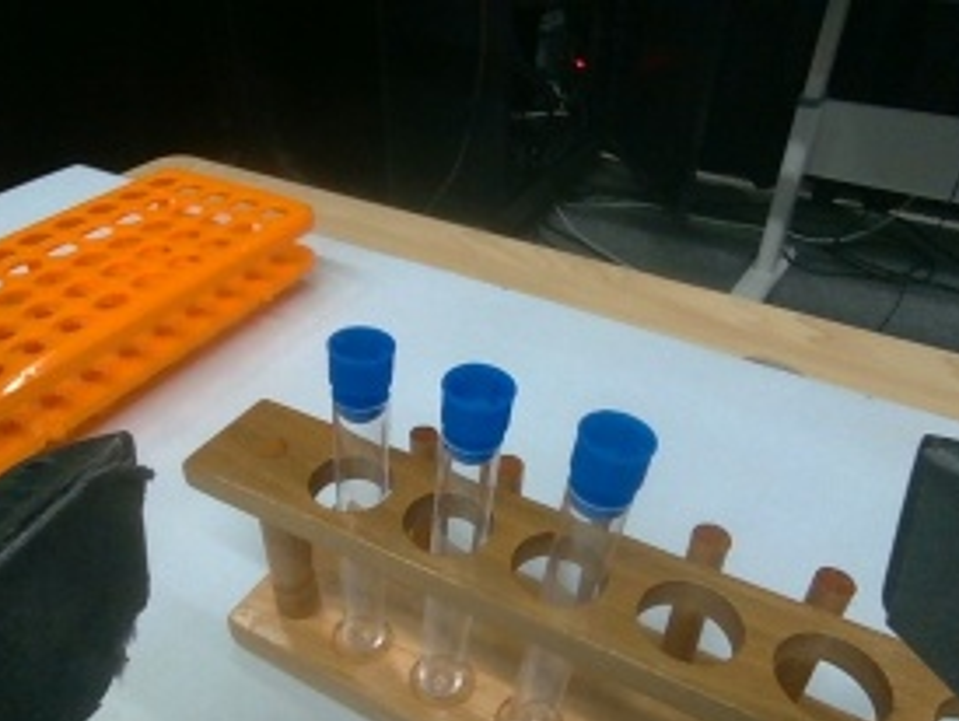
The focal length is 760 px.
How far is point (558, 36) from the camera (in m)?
1.94
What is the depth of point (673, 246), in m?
1.85
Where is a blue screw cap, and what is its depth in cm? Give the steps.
Position in the image: (362, 348)
Endpoints: (360, 327), (360, 418)
Size in the image = 418 − 327 = 91 px
Physical size ≈ 2.2 cm
Depth = focal length × physical size / size in the image = 760 × 2.2 / 91 = 18.4 cm
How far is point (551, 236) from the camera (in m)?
1.90
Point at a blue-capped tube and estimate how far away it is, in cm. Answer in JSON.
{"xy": [614, 446], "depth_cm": 15.3}
